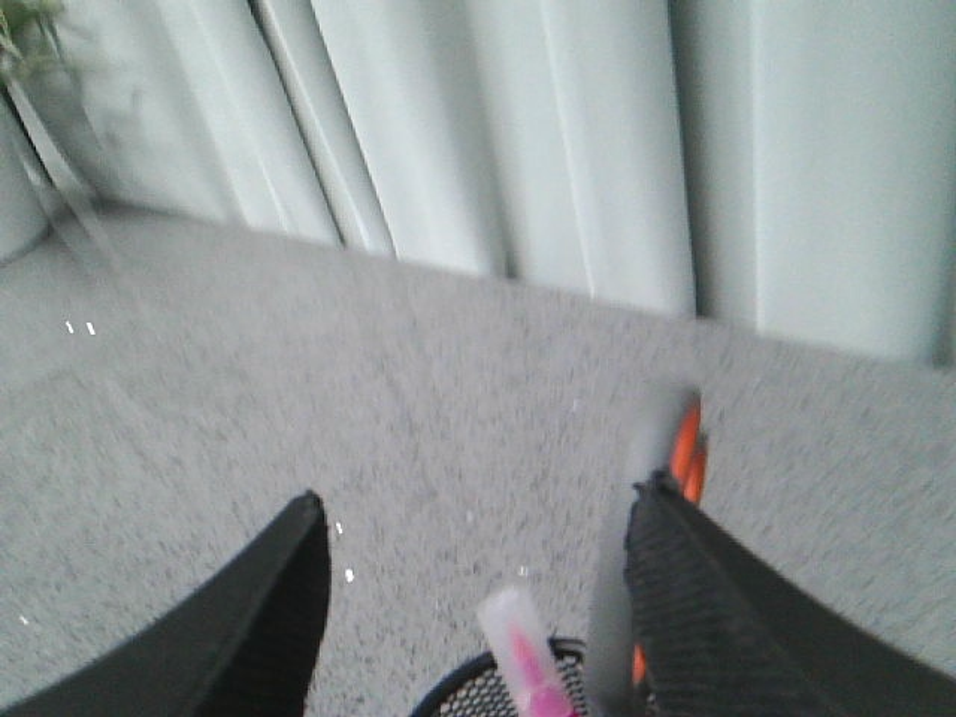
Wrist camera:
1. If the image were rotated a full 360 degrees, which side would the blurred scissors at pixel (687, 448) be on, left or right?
right
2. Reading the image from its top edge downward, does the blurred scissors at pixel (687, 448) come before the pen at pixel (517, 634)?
yes
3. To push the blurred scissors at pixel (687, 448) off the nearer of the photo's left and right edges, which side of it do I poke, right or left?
left
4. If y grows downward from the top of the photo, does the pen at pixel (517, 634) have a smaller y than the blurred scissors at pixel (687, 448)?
no
